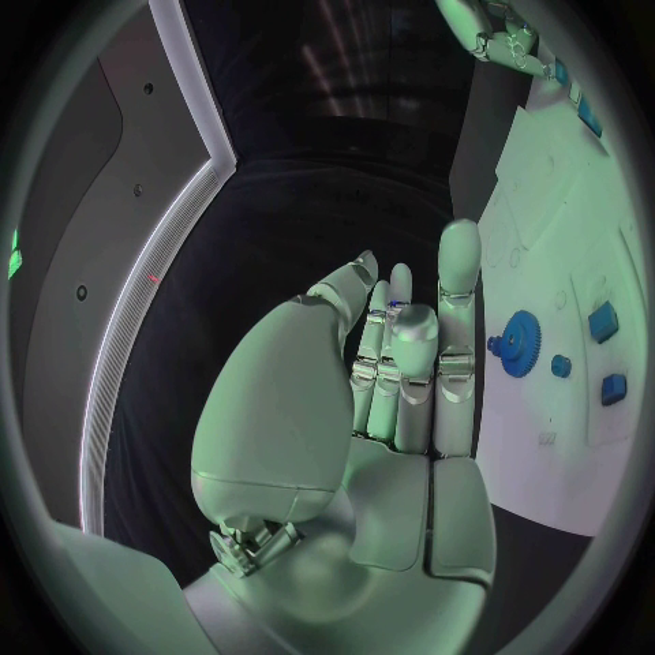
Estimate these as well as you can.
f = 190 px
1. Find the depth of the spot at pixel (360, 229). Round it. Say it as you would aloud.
eighty-three centimetres
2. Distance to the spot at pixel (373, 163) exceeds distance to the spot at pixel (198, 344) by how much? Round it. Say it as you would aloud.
twenty-six centimetres
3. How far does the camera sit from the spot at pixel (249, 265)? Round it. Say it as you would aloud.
eighty-seven centimetres
